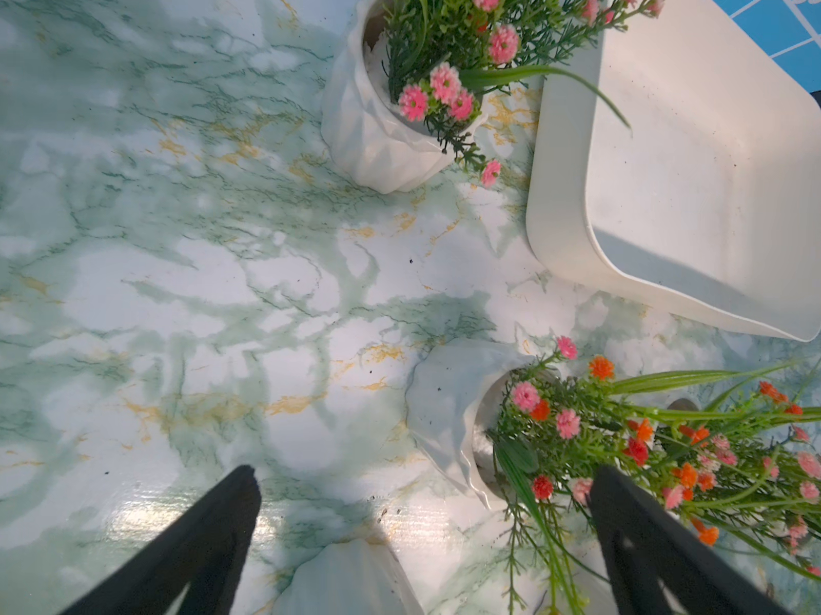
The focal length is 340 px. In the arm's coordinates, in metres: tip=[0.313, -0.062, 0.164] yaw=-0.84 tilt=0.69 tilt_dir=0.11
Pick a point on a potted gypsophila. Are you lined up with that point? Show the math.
Potted gypsophila: at (427, 54)
Where the gripper would land if it went straight down: (321, 387)
Error right in the image ≈ 0.022 m
Error up in the image ≈ 0.148 m
Image right, in the arm's axes = (cos(yaw), sin(yaw)) = (cos(-0.84), sin(-0.84)) = (0.667, -0.745)
Image up, in the arm's axes = (-sin(yaw), cos(yaw)) = (0.745, 0.667)
Move = error right * image right + error up * image up = 0.022 * (0.667, -0.745) + 0.148 * (0.745, 0.667) = (0.125, 0.082) m
Target = tip + move = (0.313, -0.062) + (0.125, 0.082) = (0.438, 0.020) m
Distance to move = sqrt(0.125^2 + 0.082^2) = 0.149 m
Lined up (within 0.02 m)? 0.149 >= 0.02, so no
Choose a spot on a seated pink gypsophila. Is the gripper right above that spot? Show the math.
Seated pink gypsophila: at (413, 101)
Where the gripper would land if it went straight down: (321, 387)
Error right in the image ≈ 0.006 m
Error up in the image ≈ 0.113 m
Image right, in the arm's axes = (cos(yaw), sin(yaw)) = (cos(-0.84), sin(-0.84)) = (0.667, -0.745)
Image up, in the arm's axes = (-sin(yaw), cos(yaw)) = (0.745, 0.667)
Move = error right * image right + error up * image up = 0.006 * (0.667, -0.745) + 0.113 * (0.745, 0.667) = (0.088, 0.071) m
Target = tip + move = (0.313, -0.062) + (0.088, 0.071) = (0.401, 0.009) m
Distance to move = sqrt(0.088^2 + 0.071^2) = 0.113 m
Lined up (within 0.02 m)? 0.113 >= 0.02, so no
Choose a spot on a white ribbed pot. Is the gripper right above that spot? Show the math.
White ribbed pot: at (389, 157)
Where the gripper would land if it went straight down: (321, 387)
Error right in the image ≈ 0.026 m
Error up in the image ≈ 0.130 m
Image right, in the arm's axes = (cos(yaw), sin(yaw)) = (cos(-0.84), sin(-0.84)) = (0.667, -0.745)
Image up, in the arm's axes = (-sin(yaw), cos(yaw)) = (0.745, 0.667)
Move = error right * image right + error up * image up = 0.026 * (0.667, -0.745) + 0.130 * (0.745, 0.667) = (0.114, 0.067) m
Target = tip + move = (0.313, -0.062) + (0.114, 0.067) = (0.427, 0.005) m
Distance to move = sqrt(0.114^2 + 0.067^2) = 0.132 m
Lined up (within 0.02 m)? 0.132 >= 0.02, so no
